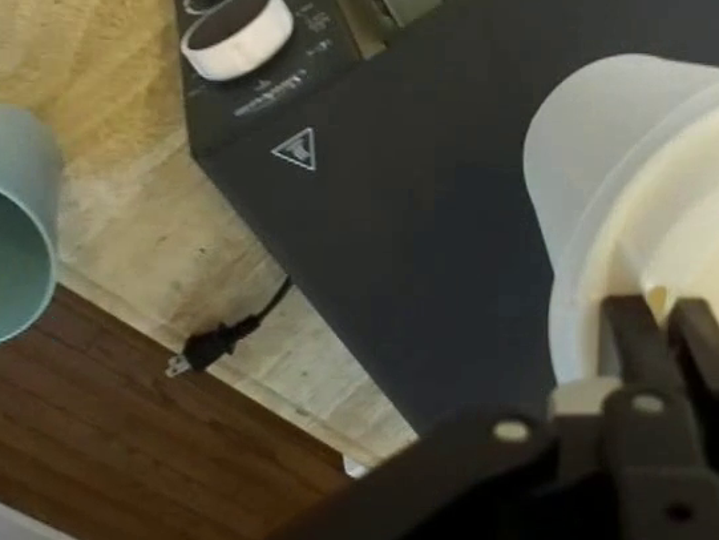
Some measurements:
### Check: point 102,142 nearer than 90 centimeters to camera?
yes

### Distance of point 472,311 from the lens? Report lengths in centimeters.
Roughly 39.4 centimeters from the viewpoint.

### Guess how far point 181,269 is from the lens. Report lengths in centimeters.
About 60.0 centimeters from the camera.

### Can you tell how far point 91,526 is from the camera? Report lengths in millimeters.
It's 1888 millimeters away.

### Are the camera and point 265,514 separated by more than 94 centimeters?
yes

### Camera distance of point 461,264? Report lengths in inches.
Roughly 15.0 inches.

